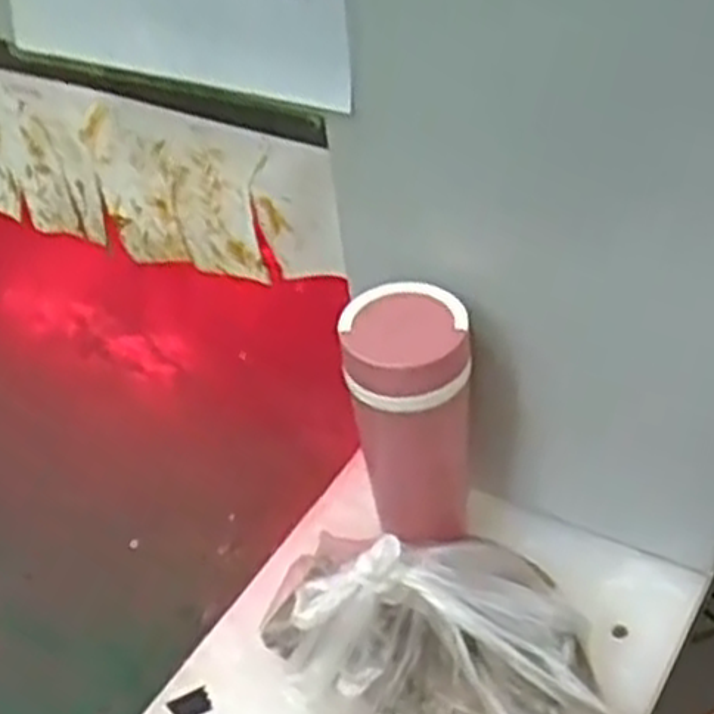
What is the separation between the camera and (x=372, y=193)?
1.891 ft

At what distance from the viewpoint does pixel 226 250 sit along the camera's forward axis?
2.233 feet

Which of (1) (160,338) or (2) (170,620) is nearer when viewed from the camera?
(2) (170,620)

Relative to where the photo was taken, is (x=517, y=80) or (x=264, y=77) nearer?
(x=517, y=80)

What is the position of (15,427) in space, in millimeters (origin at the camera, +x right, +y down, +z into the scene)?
(-271, 56, 845)

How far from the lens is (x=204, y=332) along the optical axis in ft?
2.943

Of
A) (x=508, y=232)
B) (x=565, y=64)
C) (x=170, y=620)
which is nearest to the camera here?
(x=565, y=64)

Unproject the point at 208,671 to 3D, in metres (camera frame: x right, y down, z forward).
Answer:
(-0.085, 0.181, 0.598)

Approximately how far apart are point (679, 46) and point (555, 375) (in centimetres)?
31.0

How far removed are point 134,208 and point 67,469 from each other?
21.7cm

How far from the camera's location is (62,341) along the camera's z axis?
0.933 meters

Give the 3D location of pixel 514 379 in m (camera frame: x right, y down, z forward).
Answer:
(0.098, 0.014, 0.653)

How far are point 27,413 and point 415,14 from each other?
1.748ft

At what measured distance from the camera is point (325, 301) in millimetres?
852

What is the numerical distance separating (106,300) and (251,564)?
1.105 feet

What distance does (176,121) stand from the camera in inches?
25.40

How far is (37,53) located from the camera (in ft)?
2.010

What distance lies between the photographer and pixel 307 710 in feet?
1.830

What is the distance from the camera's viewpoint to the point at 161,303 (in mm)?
923

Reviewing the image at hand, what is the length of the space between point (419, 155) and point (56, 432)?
1.426 feet

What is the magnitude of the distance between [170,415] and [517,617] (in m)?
0.406

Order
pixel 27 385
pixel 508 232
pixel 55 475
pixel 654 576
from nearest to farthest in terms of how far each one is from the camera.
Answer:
pixel 508 232 → pixel 654 576 → pixel 55 475 → pixel 27 385

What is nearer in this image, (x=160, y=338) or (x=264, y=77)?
(x=264, y=77)
